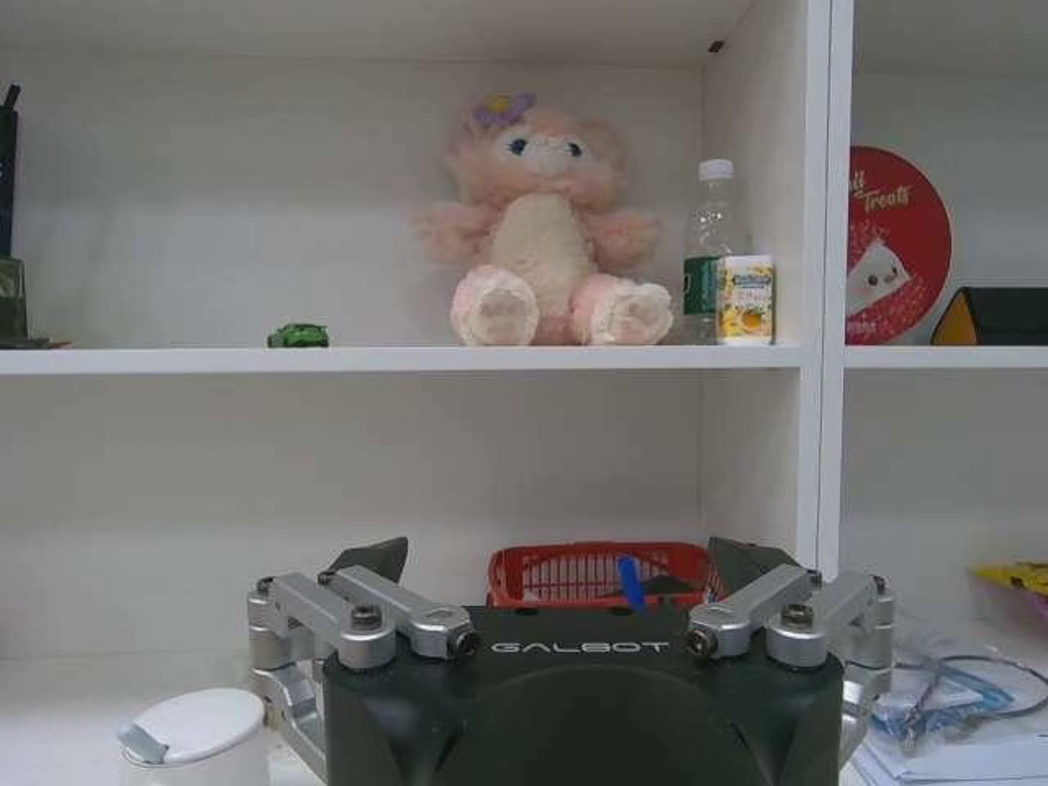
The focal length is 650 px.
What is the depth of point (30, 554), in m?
0.730
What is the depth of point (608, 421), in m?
0.770
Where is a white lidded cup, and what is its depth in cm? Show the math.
Location: (194, 731)
Opposite edges: (118, 736), (267, 736)
Apparent size = 267 - 118 = 149 px
Real size ≈ 9.3 cm
Depth = focal length * real size / apparent size = 650 * 9.3 / 149 = 40.6 cm
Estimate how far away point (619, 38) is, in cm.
67.6
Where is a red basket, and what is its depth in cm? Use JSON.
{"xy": [600, 575], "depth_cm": 76.7}
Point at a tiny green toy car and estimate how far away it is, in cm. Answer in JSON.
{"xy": [298, 334], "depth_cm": 58.5}
